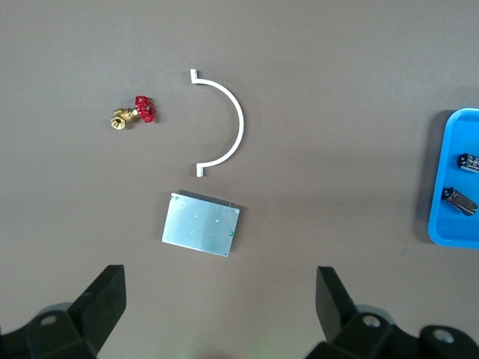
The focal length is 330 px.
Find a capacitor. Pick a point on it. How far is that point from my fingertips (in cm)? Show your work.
Where the fingertips would meet: pixel (220, 284), depth ≈ 16.4 cm
Capacitor: pixel (460, 202), depth ≈ 60.5 cm
Forward = object depth - fingertip depth = 60.5 - 16.4 = 44.1 cm
Right of the fingertips ≈ 42.4 cm
Down from the fingertips ≈ 1.5 cm
Straight-line distance = √(forward² + right² + down²) = √(44.1² + 42.4² + 1.5²) = 61.2 cm
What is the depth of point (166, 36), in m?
0.597
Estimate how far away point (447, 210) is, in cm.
63.3
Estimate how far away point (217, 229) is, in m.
0.611
